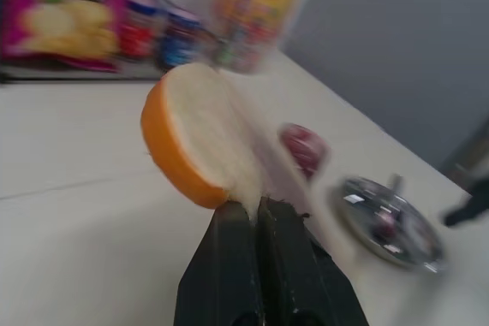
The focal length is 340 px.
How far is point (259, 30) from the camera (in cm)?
59.7
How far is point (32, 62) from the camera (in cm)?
37.9
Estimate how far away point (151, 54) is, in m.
0.497
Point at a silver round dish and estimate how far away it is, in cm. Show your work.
Location: (389, 228)
Edges: (356, 176), (415, 268)
Span in pixels = √((415 − 356)² + (268 − 176)²) = 109 px
Physical span ≈ 13.4 cm
Depth = focal length × physical span / span in pixels = 340 × 13.4 / 109 = 41.8 cm
